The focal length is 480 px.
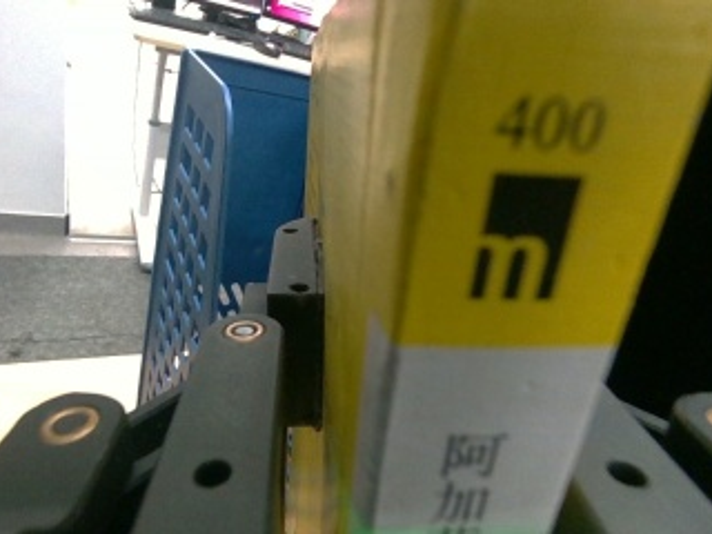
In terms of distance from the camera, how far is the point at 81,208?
1586 millimetres

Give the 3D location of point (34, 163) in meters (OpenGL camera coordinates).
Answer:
(-0.955, 0.308, -1.367)

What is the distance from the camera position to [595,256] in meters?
0.044

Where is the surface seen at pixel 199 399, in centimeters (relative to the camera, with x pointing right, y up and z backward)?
(-2.0, -1.7, -6.2)

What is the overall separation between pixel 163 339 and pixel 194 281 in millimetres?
73

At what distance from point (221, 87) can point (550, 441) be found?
16.8 centimetres

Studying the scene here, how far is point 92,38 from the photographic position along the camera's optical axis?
1383 mm

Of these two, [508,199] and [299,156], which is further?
[299,156]

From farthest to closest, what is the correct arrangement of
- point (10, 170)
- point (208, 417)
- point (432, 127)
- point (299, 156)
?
point (10, 170) → point (299, 156) → point (208, 417) → point (432, 127)

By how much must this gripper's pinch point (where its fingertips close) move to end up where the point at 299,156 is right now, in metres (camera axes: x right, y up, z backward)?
(-0.031, 0.059, -0.170)

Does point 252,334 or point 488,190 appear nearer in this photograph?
point 488,190

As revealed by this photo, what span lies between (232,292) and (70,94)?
4.620 feet

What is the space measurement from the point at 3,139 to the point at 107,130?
319mm

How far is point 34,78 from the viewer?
4.159 feet

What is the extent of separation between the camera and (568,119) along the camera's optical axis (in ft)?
0.129

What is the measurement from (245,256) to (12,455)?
0.824 feet

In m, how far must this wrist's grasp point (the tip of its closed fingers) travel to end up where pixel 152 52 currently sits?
1.640

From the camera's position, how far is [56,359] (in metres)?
1.089

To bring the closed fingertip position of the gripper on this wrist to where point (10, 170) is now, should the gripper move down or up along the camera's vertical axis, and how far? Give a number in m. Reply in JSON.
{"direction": "up", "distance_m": 0.280}

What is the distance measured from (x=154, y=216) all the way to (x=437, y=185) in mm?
1819

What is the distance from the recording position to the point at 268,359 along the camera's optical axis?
0.071 m

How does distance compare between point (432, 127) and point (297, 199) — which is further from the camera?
point (297, 199)

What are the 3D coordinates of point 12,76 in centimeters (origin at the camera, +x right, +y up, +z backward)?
(-93.3, 51.7, -124.2)

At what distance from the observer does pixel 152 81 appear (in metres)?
1.508

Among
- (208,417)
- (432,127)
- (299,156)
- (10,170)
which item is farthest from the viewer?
(10,170)

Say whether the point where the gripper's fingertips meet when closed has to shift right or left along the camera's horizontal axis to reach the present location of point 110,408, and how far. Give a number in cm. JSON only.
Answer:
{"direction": "left", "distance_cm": 3.0}

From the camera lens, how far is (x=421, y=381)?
0.047 meters
